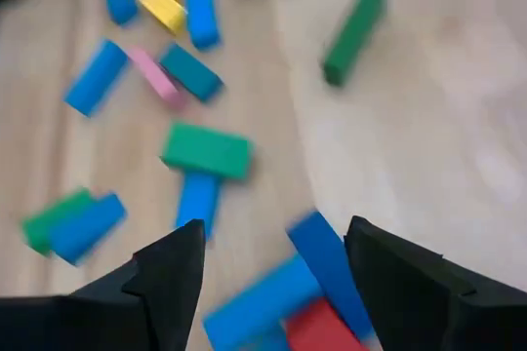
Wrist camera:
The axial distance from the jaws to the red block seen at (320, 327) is 1 inch.
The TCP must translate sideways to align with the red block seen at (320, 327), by 1 inch to the right.
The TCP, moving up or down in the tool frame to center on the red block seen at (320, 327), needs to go 3 inches down.
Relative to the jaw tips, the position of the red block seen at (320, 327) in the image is lower.
